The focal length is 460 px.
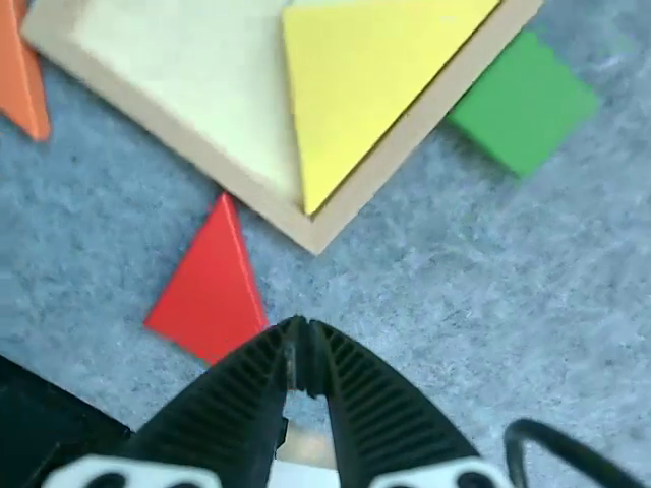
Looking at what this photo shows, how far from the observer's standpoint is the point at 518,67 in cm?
14.6

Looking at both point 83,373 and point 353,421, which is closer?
point 353,421

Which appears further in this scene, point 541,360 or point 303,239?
point 541,360

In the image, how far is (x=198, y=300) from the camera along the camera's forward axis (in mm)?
178

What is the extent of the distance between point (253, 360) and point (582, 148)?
0.133 m

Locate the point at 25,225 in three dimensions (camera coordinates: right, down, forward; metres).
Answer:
(-0.119, -0.007, 0.177)

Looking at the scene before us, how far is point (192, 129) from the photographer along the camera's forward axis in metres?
0.158

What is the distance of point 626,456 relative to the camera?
209 millimetres

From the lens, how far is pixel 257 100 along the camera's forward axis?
0.158 metres

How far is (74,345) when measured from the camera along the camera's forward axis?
0.195m

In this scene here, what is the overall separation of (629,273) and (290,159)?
13.6cm

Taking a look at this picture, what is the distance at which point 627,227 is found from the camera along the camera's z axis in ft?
0.559

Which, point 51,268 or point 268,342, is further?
point 51,268

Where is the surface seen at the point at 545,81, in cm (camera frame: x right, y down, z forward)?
(6.7, -5.2, 14.7)

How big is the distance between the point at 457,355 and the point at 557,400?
5.0 cm

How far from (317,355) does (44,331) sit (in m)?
0.144

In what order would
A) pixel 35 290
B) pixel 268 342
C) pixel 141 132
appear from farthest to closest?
pixel 35 290
pixel 141 132
pixel 268 342

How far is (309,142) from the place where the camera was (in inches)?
6.09

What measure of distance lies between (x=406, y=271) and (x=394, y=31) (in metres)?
0.086

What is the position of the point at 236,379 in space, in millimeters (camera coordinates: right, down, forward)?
(-21, 28, 95)

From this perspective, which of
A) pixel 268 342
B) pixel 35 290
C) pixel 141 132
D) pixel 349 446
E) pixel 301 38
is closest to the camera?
pixel 349 446

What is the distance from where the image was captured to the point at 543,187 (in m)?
0.166

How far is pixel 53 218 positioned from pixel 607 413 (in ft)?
0.797
